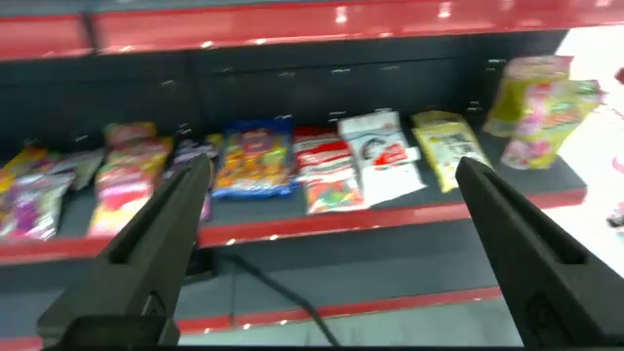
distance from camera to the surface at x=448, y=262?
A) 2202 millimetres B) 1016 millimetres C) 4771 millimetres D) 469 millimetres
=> B) 1016 millimetres
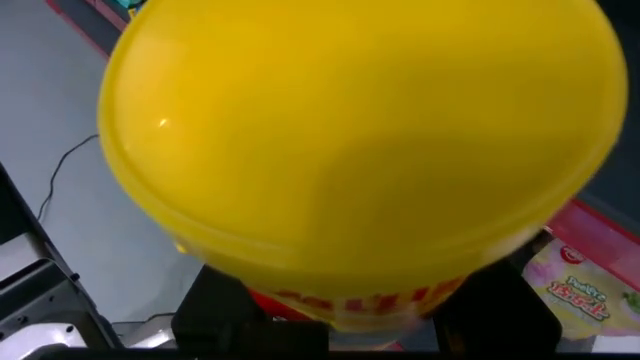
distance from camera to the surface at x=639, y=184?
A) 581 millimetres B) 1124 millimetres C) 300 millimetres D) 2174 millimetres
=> C) 300 millimetres
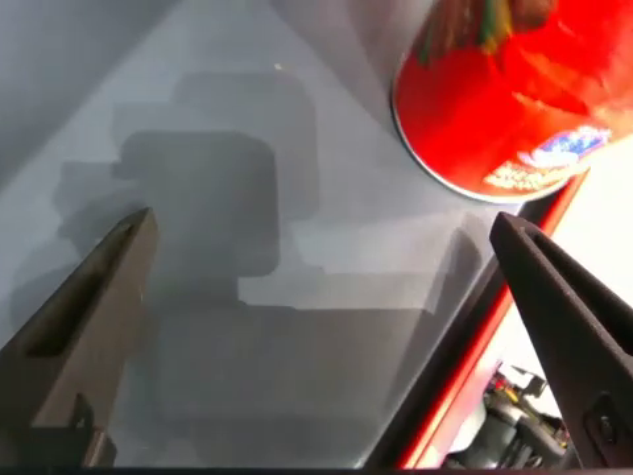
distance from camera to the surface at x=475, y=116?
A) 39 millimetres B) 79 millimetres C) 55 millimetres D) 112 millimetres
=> D) 112 millimetres
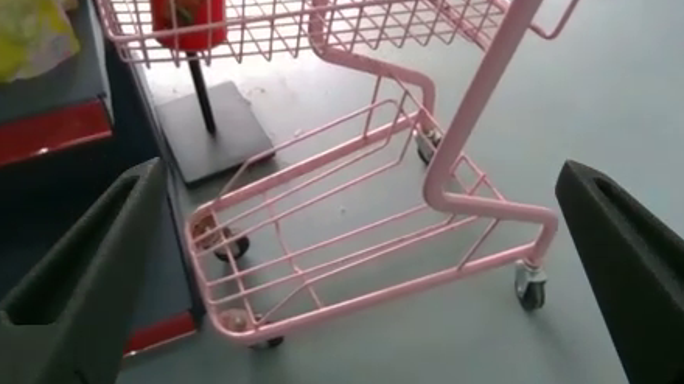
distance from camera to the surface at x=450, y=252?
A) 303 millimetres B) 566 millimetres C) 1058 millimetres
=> C) 1058 millimetres
